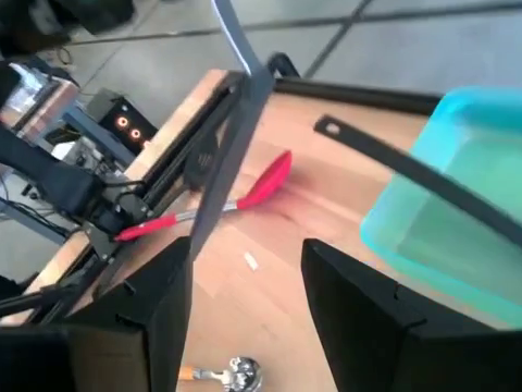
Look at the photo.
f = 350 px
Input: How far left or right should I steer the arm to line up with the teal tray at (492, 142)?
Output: right: 27.0 cm
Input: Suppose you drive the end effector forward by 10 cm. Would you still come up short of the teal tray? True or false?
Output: true
